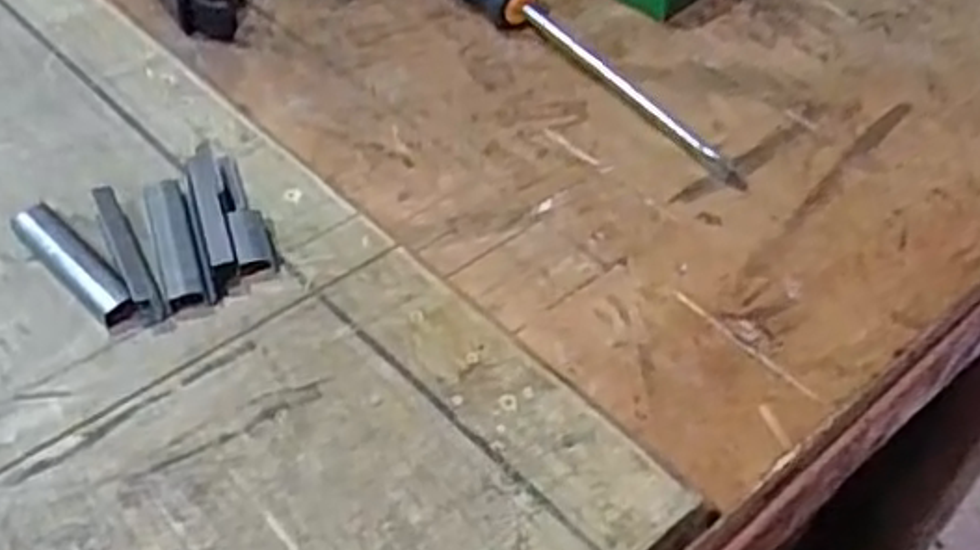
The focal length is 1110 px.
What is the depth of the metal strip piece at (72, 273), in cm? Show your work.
Opposite edges: (22, 210), (130, 318)
Actual size ≈ 4.7 cm
Apparent size = √((130 − 22)² + (318 − 210)²) = 153 px
Depth = focal length × actual size / apparent size = 1110 × 4.7 / 153 = 34.1 cm
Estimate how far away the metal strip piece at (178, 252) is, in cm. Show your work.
Opposite edges: (158, 182), (185, 307)
Actual size ≈ 4.0 cm
Apparent size = √((185 − 158)² + (307 − 182)²) = 128 px
Depth = focal length × actual size / apparent size = 1110 × 4.0 / 128 = 34.7 cm
